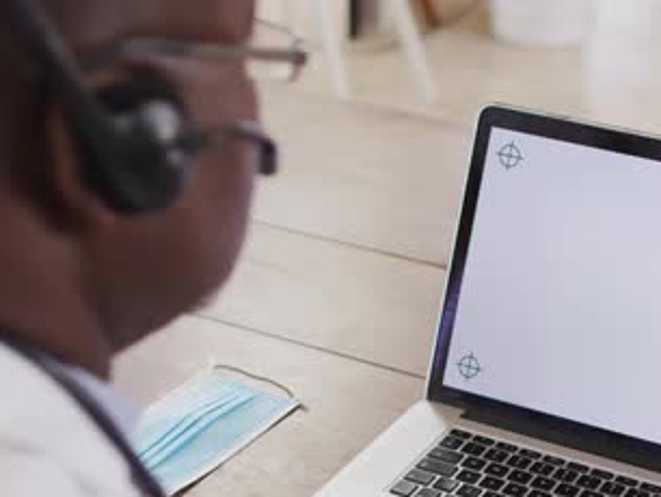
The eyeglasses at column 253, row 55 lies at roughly 1218 mm from the camera.
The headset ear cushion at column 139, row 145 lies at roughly 1132 mm from the camera.
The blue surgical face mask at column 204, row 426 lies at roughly 1635 mm from the camera.
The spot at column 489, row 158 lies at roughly 1631 mm from the camera.
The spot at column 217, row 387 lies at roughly 1687 mm from the camera.
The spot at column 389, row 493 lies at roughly 1547 mm from the camera.
